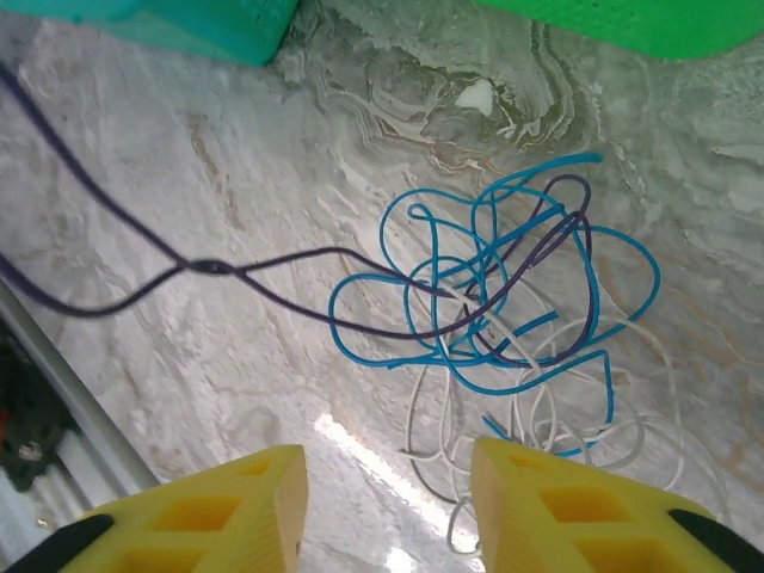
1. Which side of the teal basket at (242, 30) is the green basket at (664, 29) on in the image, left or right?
right
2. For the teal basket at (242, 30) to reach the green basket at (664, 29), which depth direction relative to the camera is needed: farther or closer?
closer
